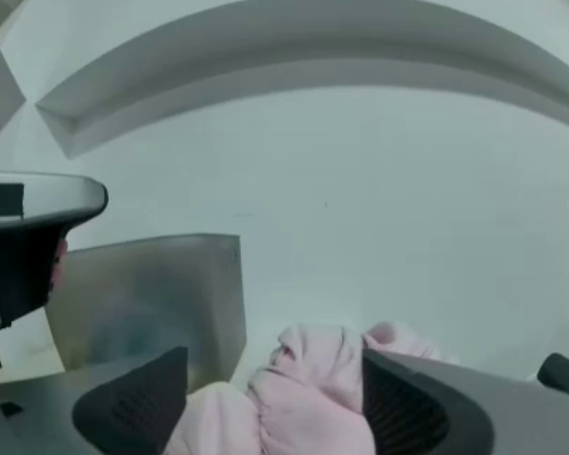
(1) Roughly how much farther back than point <290, 441> is point <433, 278> (cm)? Just the number.
Solution: 31.6
(2) Roughly how much farther back than point <365, 441> is point <216, 138> (cm)? Just the number.
Solution: 36.6
(3) Can you measure point <149, 207> to point <409, 207> (cm)? Just the number.
Solution: 59.7
(4) What depth does the camera see point <271, 375> at (cm)? Just the number.
Solution: 16.1
(5) Range to point <409, 207> (cm)? Just the number.
Solution: 43.6
(6) Please report the distance between the lens and point <149, 207>. Report lengths in cm. Just the number.
Solution: 46.5
